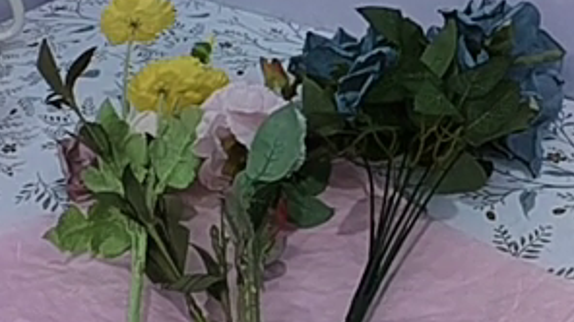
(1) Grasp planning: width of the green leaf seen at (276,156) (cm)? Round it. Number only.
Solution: 3
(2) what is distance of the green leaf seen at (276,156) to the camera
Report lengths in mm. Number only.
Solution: 400
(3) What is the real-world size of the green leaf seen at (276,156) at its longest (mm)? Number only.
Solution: 51
